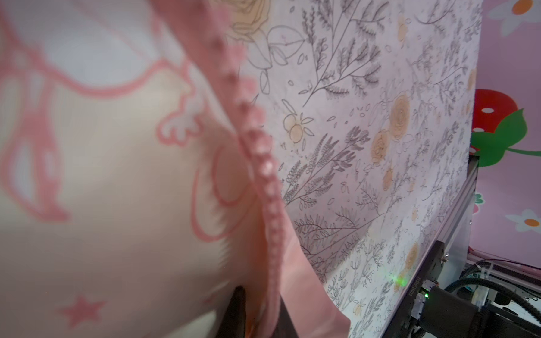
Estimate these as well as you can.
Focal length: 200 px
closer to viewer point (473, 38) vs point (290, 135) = point (290, 135)
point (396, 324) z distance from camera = 28.1 cm
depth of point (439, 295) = 29.0 cm
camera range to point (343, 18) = 13.5 cm
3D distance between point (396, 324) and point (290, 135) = 31.9 cm
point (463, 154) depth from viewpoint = 37.4 cm
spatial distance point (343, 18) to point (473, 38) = 28.3 cm
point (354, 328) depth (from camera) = 21.8 cm
